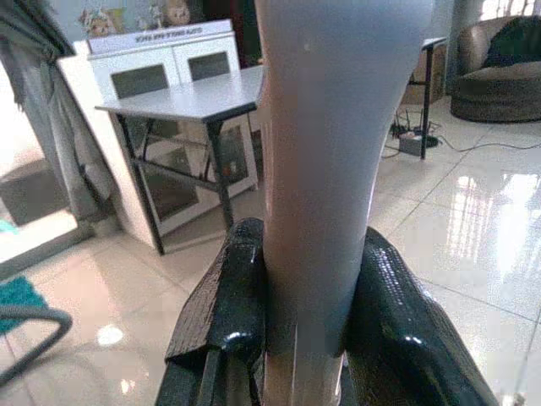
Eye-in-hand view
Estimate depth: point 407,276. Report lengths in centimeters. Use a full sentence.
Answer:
Seen from the camera, point 407,276 lies at a depth of 6.7 cm.
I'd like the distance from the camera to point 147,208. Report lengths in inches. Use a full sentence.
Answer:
Point 147,208 appears at a camera distance of 52.5 in.
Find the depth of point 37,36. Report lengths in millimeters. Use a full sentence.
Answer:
The distance between the lens and point 37,36 is 1233 mm.
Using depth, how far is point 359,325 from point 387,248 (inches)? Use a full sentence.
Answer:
The distance from point 359,325 to point 387,248 is 0.7 in.
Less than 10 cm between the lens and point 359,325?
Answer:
Yes.
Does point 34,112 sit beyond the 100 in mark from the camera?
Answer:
No.
